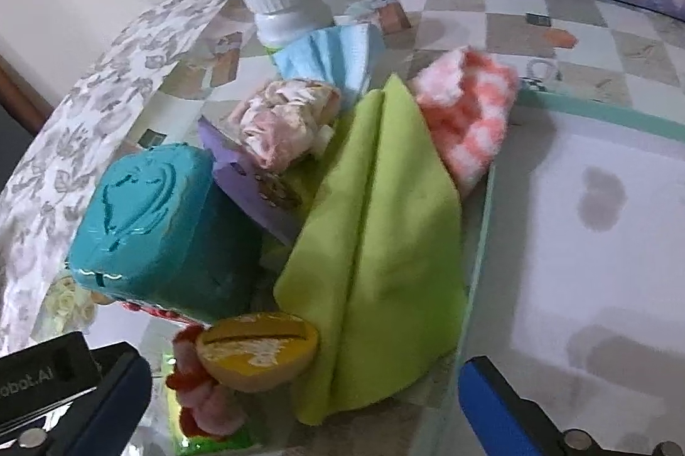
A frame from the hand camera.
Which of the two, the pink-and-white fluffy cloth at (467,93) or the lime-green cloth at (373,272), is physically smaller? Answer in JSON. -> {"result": "pink-and-white fluffy cloth"}
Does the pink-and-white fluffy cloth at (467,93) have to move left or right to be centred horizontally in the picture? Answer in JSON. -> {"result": "left"}
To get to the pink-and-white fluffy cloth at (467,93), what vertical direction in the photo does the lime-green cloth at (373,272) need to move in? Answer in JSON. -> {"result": "up"}
